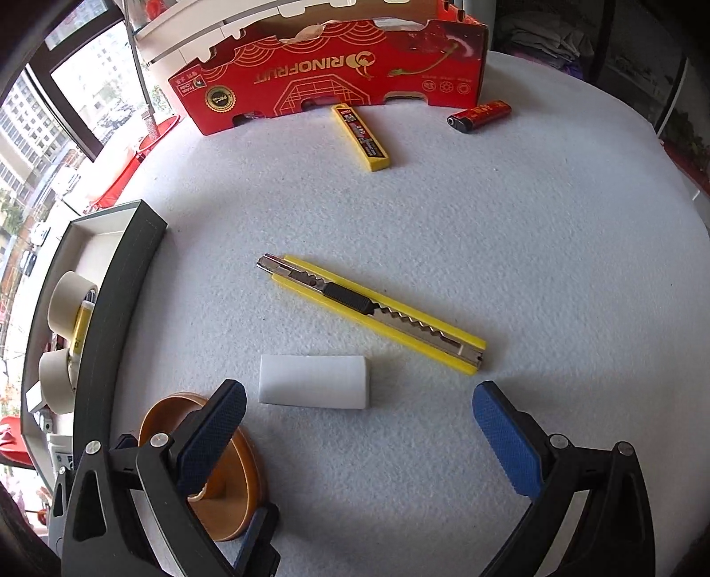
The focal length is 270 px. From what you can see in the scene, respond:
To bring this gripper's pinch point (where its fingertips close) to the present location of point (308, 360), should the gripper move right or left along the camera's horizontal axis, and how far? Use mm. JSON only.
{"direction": "left", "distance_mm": 23}

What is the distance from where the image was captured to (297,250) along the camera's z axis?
0.151 m

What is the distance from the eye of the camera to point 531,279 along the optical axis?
12.7 cm

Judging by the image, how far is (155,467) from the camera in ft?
0.163

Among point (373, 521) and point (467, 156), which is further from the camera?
point (467, 156)

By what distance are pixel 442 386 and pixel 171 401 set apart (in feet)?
0.461

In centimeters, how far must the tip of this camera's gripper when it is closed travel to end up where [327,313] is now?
3.6

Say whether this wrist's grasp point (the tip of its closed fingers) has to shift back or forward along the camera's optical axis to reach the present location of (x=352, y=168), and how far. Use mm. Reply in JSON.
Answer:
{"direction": "forward", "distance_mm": 41}

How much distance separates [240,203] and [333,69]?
139mm

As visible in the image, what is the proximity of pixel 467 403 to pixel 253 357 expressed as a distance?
0.107m

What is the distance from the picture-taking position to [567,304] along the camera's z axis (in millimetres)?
118

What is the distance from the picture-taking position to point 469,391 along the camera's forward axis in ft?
0.369

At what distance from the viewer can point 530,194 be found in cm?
14.6

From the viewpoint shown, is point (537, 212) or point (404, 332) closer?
point (404, 332)

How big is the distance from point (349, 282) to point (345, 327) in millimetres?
22

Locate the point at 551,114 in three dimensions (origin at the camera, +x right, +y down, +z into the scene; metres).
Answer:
(0.203, -0.199, 0.180)

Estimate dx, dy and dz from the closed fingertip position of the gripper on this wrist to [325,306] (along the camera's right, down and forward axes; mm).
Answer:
(-17, -35, 7)

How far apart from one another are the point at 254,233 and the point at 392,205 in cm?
8.7

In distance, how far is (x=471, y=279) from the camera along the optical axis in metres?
0.131

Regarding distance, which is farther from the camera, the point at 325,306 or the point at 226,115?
the point at 226,115

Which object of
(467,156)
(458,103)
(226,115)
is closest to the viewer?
(467,156)

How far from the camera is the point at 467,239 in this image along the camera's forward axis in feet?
0.458

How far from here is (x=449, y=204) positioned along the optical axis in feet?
0.491

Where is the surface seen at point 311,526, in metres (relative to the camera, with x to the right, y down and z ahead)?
(-0.023, 0.107, 0.098)

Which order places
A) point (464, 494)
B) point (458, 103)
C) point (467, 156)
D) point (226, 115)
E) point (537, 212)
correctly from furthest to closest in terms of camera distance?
point (226, 115), point (458, 103), point (467, 156), point (537, 212), point (464, 494)

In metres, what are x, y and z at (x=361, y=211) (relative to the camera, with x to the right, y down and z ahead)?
(0.002, -0.055, 0.156)

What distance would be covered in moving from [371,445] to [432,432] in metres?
0.028
